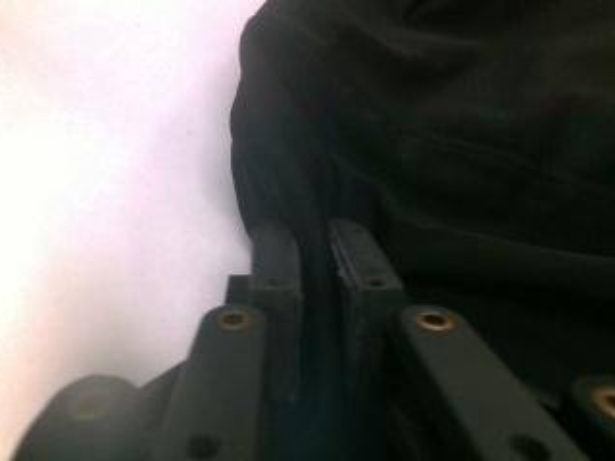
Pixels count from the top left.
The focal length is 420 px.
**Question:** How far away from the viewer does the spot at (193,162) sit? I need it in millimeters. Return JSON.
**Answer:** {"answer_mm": 130}

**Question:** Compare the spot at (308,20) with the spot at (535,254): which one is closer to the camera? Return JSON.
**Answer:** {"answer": "spot at (535,254)"}

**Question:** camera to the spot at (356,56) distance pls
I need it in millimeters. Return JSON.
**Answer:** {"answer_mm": 144}

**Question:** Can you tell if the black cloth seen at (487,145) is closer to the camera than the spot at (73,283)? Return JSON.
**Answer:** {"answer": false}

